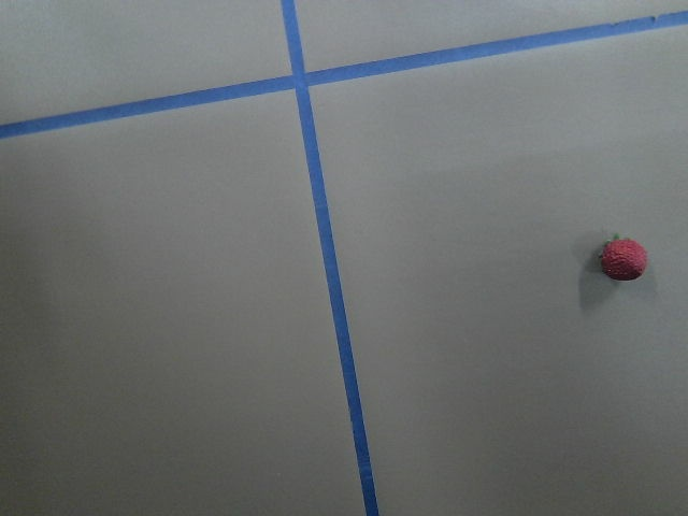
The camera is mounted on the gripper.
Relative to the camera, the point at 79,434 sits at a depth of 38.4 cm.
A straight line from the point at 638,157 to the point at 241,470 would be 38.3 cm long.
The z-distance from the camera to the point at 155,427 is 38.4 cm.
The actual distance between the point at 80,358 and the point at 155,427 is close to 7.8 cm.
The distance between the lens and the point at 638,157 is 37.2 cm.
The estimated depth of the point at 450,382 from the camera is 38.3 cm.
